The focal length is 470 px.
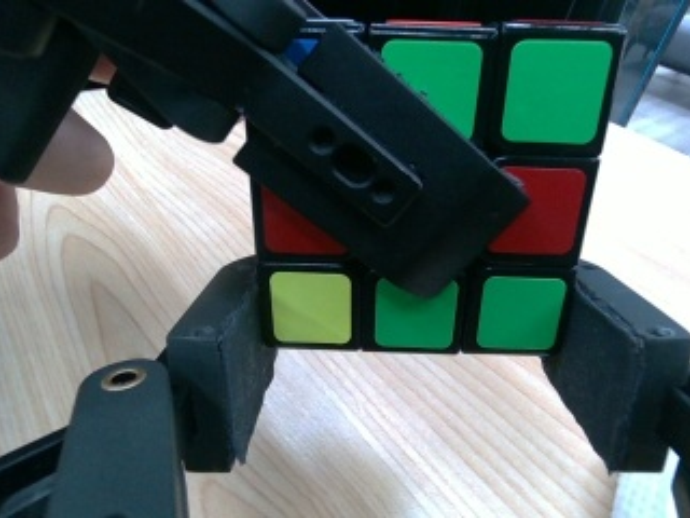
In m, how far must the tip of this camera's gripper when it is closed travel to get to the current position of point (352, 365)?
0.09

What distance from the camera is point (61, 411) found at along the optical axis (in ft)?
0.54

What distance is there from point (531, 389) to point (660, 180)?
0.27 m

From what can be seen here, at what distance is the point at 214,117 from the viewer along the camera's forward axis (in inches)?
2.33

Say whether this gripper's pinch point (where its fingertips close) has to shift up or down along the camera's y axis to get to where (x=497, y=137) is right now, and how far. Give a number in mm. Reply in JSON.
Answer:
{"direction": "up", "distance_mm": 25}

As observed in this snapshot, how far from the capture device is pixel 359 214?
0.218ft

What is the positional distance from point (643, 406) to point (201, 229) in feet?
0.72

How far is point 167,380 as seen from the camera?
6.4 cm

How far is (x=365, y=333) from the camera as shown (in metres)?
0.08

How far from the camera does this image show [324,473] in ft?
0.51

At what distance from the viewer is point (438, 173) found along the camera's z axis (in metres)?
0.06

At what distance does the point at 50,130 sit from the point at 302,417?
5.12 inches

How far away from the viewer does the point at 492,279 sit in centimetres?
7.7

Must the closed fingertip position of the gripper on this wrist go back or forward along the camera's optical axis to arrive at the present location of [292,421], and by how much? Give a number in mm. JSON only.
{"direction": "forward", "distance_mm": 58}

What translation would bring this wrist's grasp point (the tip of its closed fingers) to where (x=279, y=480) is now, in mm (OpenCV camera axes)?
(-36, 66, 42)

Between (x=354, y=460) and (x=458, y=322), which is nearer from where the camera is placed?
(x=458, y=322)

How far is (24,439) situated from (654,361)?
0.18 m

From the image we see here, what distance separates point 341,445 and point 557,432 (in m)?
0.08

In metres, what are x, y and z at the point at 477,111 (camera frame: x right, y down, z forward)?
(0.020, -0.022, 0.068)

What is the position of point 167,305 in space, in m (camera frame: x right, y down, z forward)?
(-0.076, 0.020, 0.206)

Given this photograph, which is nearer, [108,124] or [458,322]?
[458,322]

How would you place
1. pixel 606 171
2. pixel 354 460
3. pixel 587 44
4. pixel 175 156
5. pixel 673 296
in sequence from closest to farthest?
1. pixel 587 44
2. pixel 354 460
3. pixel 673 296
4. pixel 175 156
5. pixel 606 171

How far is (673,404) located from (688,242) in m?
0.29

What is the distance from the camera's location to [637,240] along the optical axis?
289 millimetres

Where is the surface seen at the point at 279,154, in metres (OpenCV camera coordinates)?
(-0.009, -0.014, 0.064)

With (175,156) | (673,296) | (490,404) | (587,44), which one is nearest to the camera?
(587,44)
